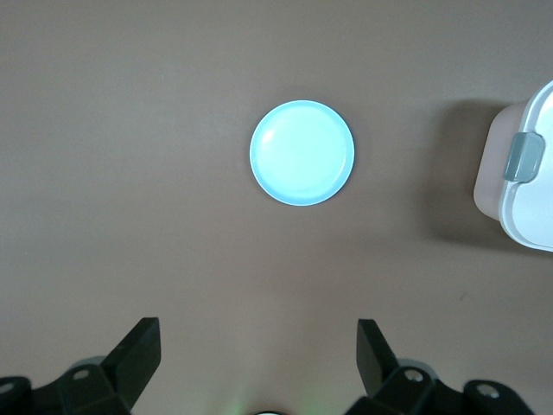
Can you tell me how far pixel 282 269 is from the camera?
0.656 meters

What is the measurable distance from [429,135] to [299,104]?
23.6 cm

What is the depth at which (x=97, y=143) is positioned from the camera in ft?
2.093

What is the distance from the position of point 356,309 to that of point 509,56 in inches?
20.47

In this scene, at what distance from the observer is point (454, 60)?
56.5 cm

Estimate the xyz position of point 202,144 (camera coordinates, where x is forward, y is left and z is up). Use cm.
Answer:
(62.4, 14.3, 12.4)

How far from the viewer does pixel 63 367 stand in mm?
735

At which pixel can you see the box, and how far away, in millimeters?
(522, 173), 442 millimeters

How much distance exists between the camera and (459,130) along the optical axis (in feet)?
1.919

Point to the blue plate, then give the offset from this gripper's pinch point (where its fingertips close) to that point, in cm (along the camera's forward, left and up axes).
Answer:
[301,153], offset (44.3, -5.1, 16.7)

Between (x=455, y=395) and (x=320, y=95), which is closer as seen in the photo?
(x=455, y=395)

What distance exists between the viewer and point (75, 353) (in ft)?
2.383

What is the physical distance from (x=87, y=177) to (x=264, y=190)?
0.350m

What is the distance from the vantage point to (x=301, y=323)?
26.55 inches

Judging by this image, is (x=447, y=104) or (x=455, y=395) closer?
(x=455, y=395)

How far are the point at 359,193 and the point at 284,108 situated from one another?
0.205 m

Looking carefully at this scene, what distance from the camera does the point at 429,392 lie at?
9.8cm

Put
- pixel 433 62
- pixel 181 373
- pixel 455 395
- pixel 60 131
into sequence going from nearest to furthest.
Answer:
pixel 455 395 < pixel 433 62 < pixel 60 131 < pixel 181 373

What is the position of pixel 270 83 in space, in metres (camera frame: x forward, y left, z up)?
(0.595, 0.015, 0.227)
